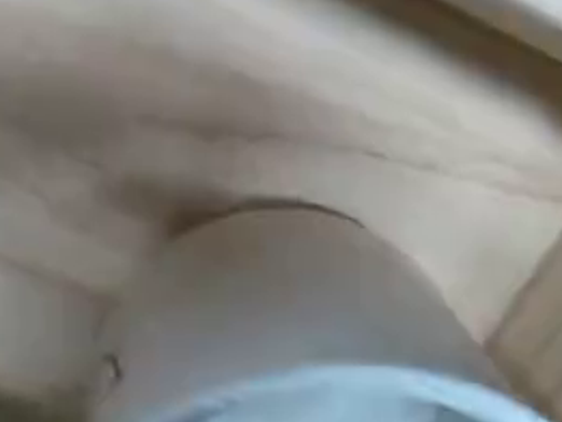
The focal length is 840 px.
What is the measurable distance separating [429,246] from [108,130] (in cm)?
8.3

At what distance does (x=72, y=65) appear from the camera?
0.188m

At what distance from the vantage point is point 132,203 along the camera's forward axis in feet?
0.658

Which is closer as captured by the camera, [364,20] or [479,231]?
[364,20]

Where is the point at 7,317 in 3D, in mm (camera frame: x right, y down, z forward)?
(-71, 28, 207)

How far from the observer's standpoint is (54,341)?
210mm

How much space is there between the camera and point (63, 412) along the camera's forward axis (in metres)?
0.217

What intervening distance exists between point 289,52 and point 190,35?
0.023 metres

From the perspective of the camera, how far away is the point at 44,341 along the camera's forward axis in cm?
21.0

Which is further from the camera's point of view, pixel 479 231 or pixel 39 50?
pixel 479 231

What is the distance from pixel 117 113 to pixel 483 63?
0.274 feet

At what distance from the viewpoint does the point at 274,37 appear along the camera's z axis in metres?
0.191

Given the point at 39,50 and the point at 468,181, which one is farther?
the point at 468,181

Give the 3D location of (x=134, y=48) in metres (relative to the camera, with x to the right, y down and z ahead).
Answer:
(-0.034, -0.037, 0.188)

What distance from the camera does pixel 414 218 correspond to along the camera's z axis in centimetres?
20.9

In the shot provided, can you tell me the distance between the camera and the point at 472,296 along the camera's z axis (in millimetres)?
217

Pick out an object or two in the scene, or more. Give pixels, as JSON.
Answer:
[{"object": "white cup", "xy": [343, 401]}]

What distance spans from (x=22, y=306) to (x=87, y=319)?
0.017 m
